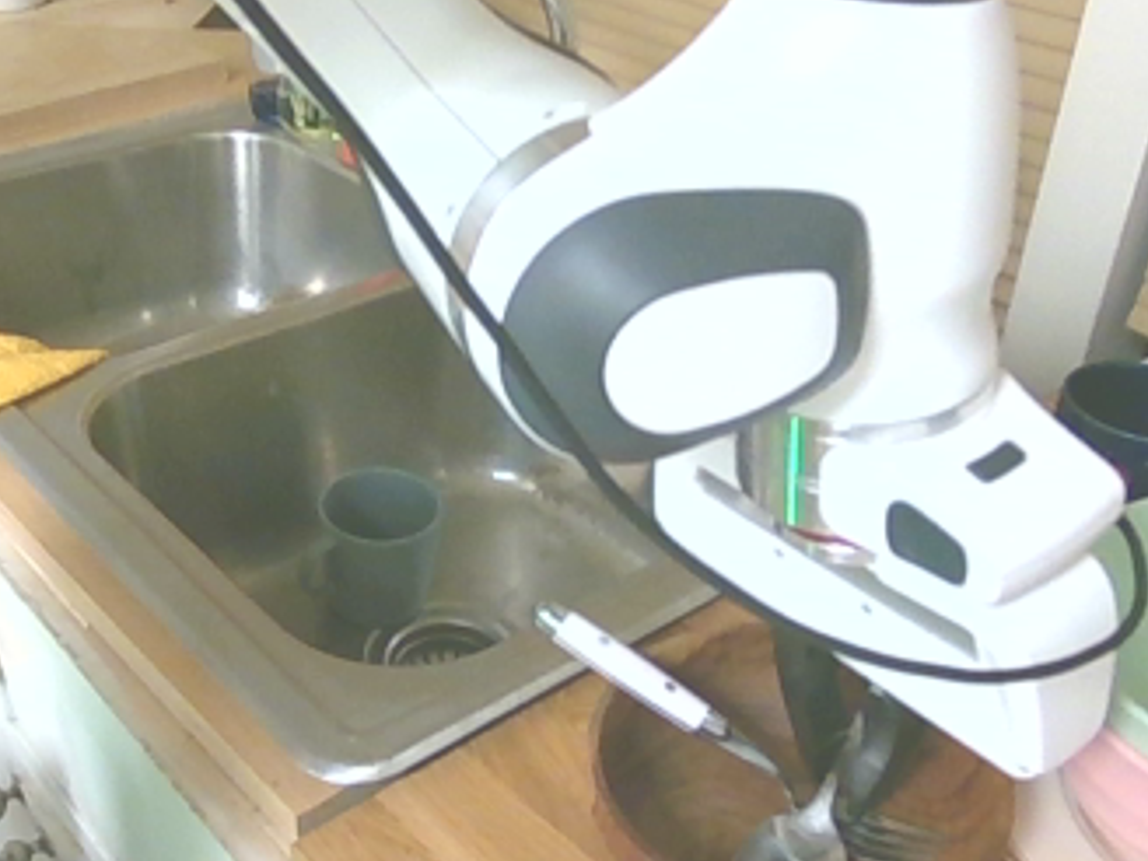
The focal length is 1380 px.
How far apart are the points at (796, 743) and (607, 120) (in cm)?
30.4
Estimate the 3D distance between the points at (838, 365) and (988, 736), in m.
0.152
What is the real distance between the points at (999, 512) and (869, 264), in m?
0.090
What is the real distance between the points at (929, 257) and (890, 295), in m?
0.015
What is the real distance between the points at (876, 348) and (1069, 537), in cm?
8.3
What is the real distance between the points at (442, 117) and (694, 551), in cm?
22.0
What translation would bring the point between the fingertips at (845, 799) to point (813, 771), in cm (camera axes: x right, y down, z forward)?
-1.5, -1.3, -0.4
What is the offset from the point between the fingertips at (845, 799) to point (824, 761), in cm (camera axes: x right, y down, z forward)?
-1.0, -1.7, -0.4
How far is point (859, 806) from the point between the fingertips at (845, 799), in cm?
2.7
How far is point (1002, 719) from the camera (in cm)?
45.3
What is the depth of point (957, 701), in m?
0.470
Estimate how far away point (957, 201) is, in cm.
38.9
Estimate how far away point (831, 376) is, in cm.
39.6
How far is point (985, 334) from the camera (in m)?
0.433
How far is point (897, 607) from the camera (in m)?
0.480
